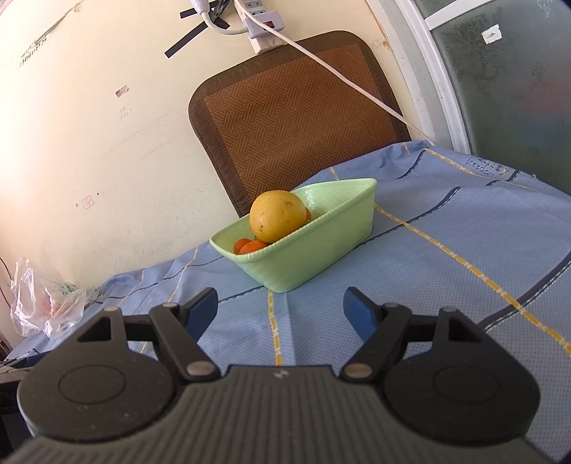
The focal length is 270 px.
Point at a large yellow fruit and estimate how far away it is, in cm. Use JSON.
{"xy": [278, 216], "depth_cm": 27.7}
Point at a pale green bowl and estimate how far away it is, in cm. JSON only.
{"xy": [321, 250], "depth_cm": 24.5}
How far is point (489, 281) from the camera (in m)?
0.140
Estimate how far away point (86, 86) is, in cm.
42.5
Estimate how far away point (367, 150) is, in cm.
49.8
